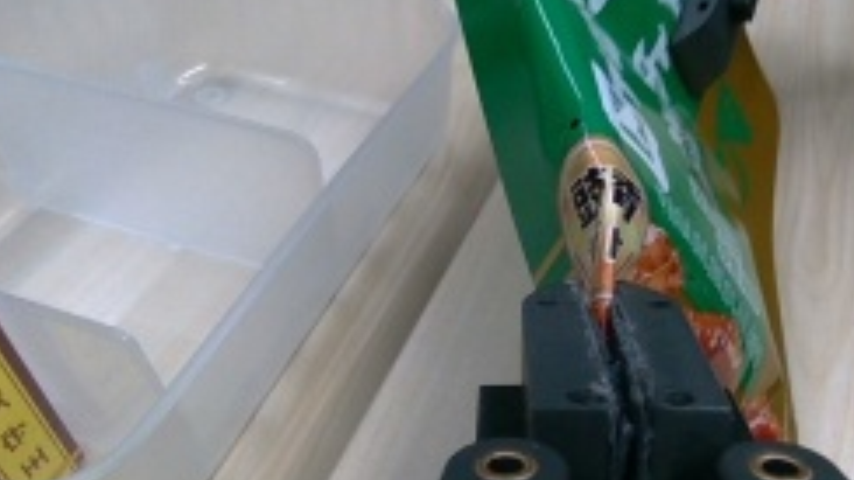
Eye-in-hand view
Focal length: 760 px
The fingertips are 104 mm off the table.
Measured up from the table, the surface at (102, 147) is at 40 mm.
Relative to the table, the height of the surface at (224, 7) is 33 mm.
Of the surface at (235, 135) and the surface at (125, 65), the surface at (235, 135) is higher.
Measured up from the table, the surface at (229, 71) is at 0 mm.
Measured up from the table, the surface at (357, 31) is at 34 mm.
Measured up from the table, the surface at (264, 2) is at 38 mm.
